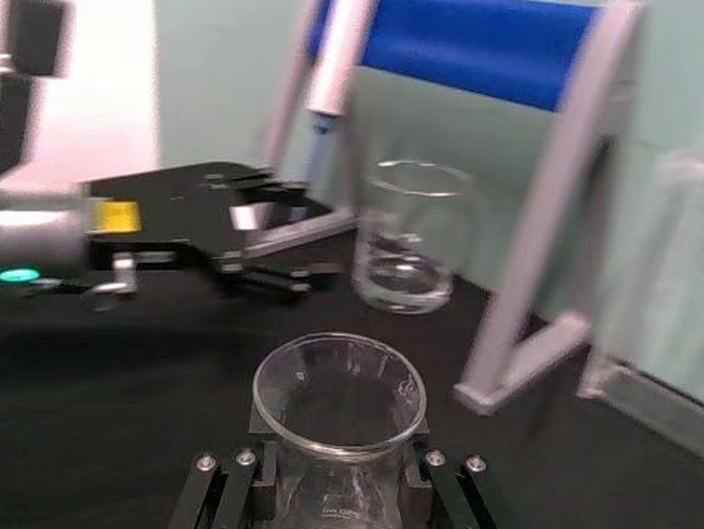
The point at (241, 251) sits 33.8 cm from the camera.
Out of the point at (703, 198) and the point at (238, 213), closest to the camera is the point at (238, 213).
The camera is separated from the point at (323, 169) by 71.8 cm.
